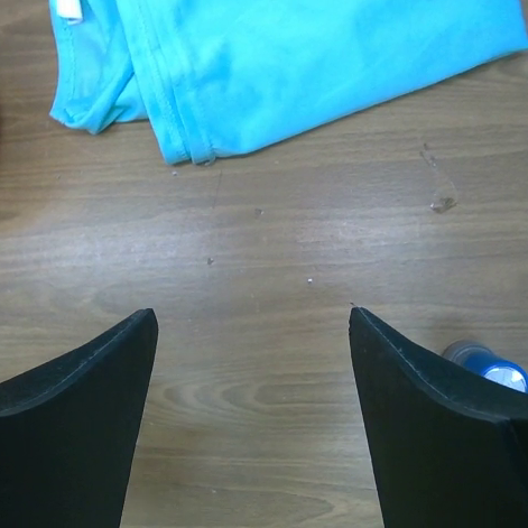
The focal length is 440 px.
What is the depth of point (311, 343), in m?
0.30
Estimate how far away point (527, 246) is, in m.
0.28
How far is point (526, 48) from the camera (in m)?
0.28
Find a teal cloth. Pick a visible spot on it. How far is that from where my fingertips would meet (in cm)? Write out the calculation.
Where the fingertips would meet: at (250, 319), depth ≈ 14.9 cm
Teal cloth: at (232, 73), depth ≈ 29.9 cm
Forward = object depth − fingertip depth = 29.9 − 14.9 = 15.0 cm
Right of the fingertips ≈ -1.9 cm
Down from the fingertips ≈ -14.8 cm
Distance = √(forward² + right² + down²) = √(15.0² + (-1.9)² + (-14.8)²) = 21.2 cm
